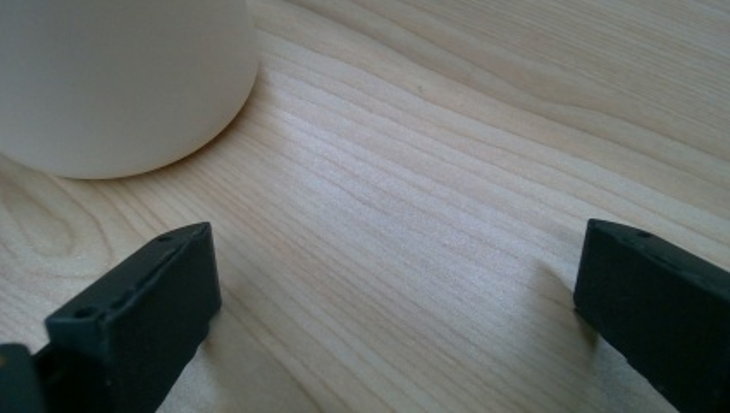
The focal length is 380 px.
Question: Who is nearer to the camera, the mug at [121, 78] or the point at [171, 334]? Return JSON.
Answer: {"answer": "point at [171, 334]"}

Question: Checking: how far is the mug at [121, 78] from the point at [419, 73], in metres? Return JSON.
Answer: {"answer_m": 0.094}

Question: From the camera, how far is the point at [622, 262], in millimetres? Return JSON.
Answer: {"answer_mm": 71}

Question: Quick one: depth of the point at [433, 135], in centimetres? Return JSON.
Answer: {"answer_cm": 12.5}

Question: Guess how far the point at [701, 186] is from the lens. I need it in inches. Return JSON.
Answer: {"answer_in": 4.6}

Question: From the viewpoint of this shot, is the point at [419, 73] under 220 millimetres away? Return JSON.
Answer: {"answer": true}

